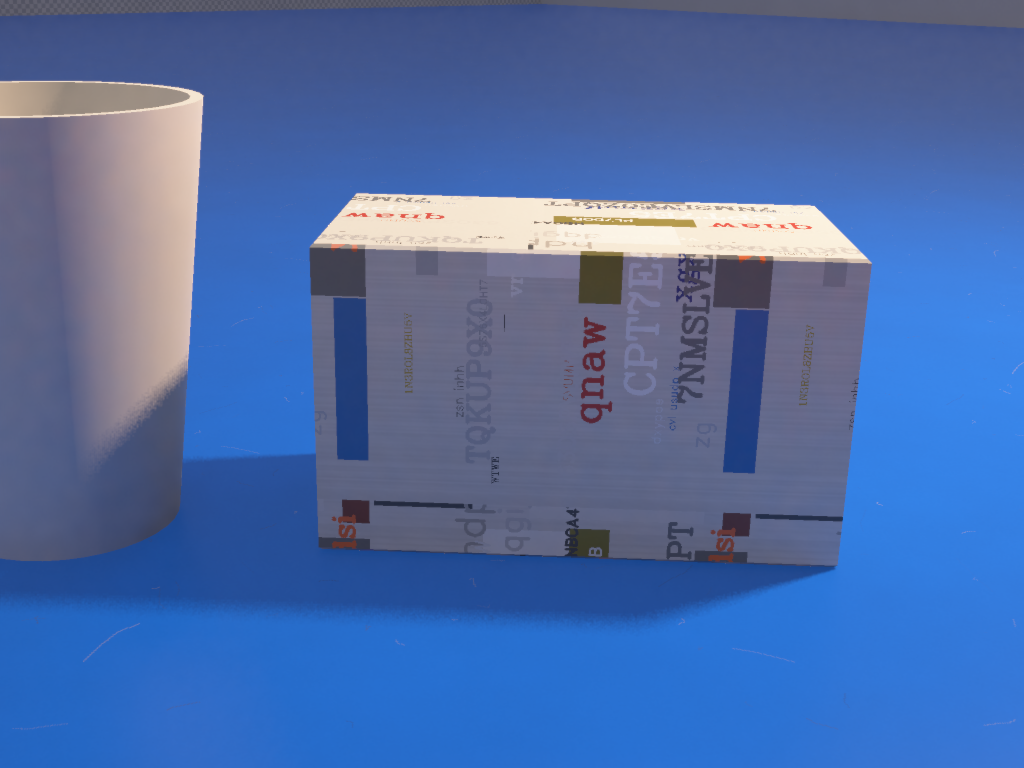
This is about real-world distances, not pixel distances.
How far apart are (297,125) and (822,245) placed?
2.732 ft

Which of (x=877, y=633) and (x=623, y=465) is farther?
(x=623, y=465)

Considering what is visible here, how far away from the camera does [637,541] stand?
0.31 meters

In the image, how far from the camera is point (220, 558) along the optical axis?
30.5cm

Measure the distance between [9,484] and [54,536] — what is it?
0.02m

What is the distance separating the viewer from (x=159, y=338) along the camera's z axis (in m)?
0.30

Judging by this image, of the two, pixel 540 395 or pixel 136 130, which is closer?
pixel 136 130

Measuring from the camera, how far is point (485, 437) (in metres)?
0.30

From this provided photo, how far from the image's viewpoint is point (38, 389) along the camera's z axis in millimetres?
283

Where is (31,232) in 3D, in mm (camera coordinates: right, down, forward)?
(-102, -32, 269)

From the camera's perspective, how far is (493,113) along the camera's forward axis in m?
1.18

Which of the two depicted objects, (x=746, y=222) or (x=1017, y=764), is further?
(x=746, y=222)

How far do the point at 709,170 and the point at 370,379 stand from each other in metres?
0.63

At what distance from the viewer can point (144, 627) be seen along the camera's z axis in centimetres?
27.3

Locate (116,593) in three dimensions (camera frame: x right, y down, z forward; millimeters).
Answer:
(-90, 48, 287)

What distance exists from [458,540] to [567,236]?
3.07 inches

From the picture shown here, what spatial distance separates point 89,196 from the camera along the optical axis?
0.27 metres
